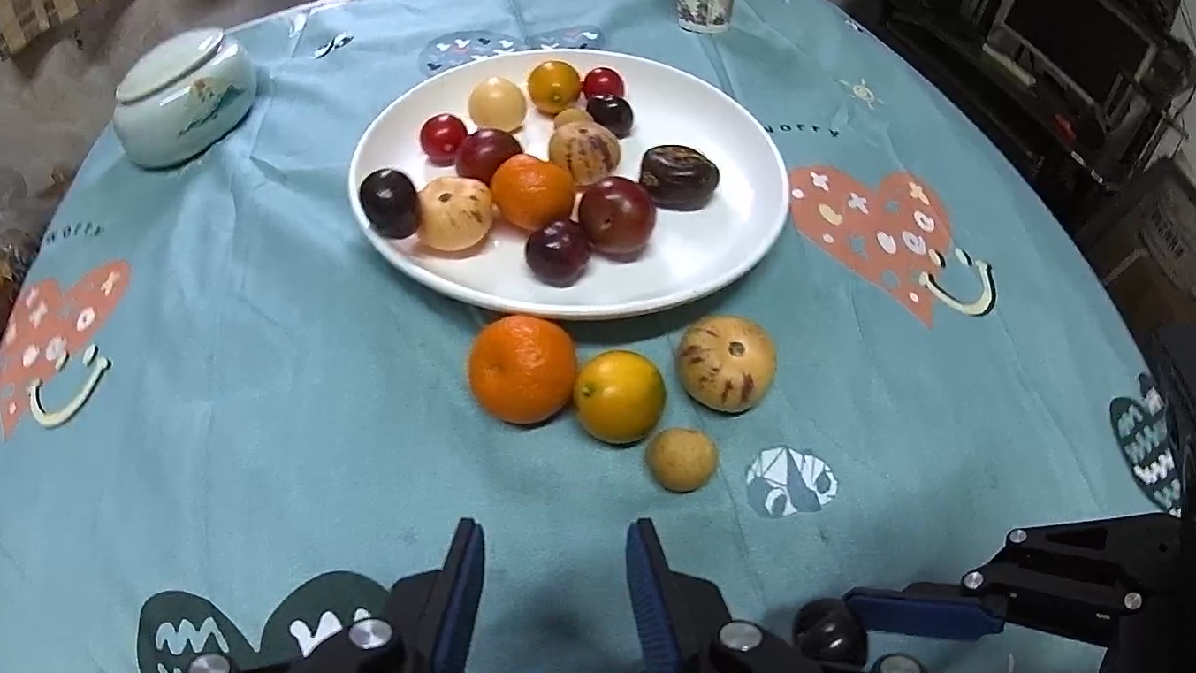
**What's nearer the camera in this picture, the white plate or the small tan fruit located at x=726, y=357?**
The small tan fruit

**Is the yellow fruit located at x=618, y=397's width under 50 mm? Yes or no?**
Yes

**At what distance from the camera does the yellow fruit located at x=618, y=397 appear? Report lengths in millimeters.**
About 211 mm

